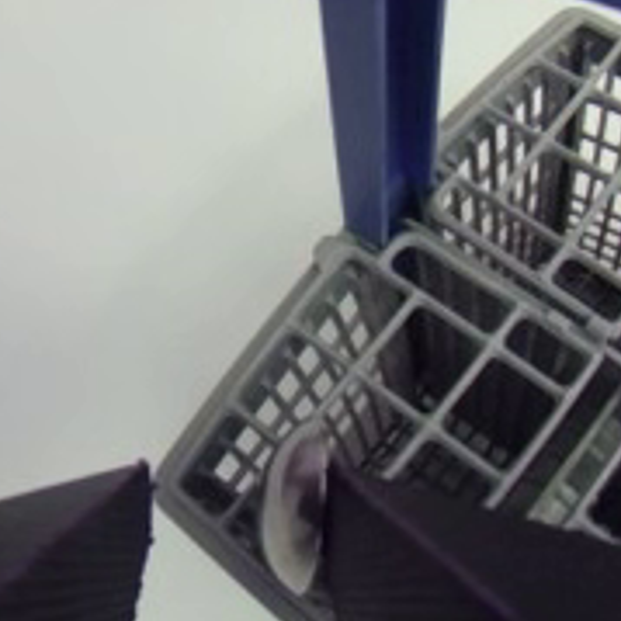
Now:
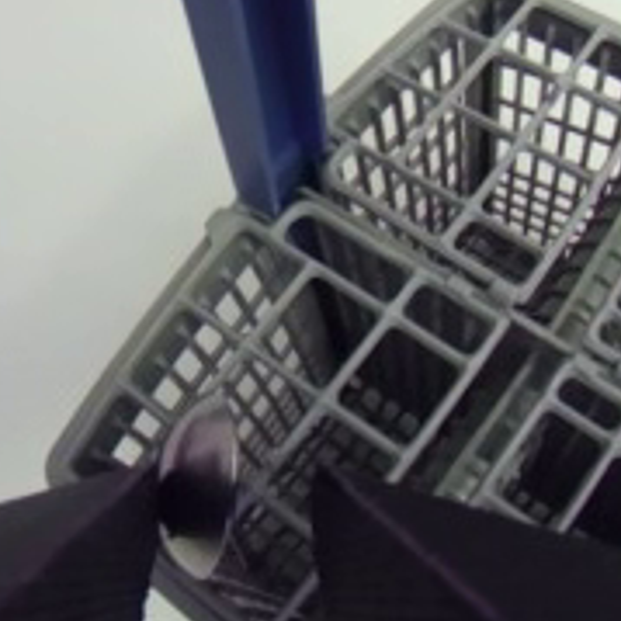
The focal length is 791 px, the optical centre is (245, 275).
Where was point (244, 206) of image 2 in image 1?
[351, 235]
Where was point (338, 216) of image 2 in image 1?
[443, 248]
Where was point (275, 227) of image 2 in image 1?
[382, 256]
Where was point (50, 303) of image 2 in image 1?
[124, 313]
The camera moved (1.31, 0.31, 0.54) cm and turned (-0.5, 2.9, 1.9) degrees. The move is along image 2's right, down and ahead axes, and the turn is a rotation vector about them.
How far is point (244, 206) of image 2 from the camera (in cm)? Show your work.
Match in image 1: (351, 235)
Lens distortion: small
Without the rotation = (351, 235) rotated by (0.5, -2.9, -1.9) degrees = (309, 225)
Shift in x = 309 - 244 = 65 px
Pixels from centre = 309 - 245 = 64 px
Depth = (focal length · move right - pixels from centre · move ahead) / shift = (791 · 1.31 - 64 · 0.54) / 65 = (1036.21 - 34.56) / 65 = 1001.65 / 65 = 15.4 cm
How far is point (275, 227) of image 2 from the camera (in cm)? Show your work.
Match in image 1: (382, 256)
Lens distortion: small
Without the rotation = (382, 256) rotated by (0.5, -2.9, -1.9) degrees = (340, 245)
Shift in x = 340 - 275 = 65 px
Pixels from centre = 340 - 245 = 95 px
Depth = (focal length · move right - pixels from centre · move ahead) / shift = (791 · 1.31 - 95 · 0.54) / 65 = (1036.21 - 51.3) / 65 = 984.91 / 65 = 15.2 cm
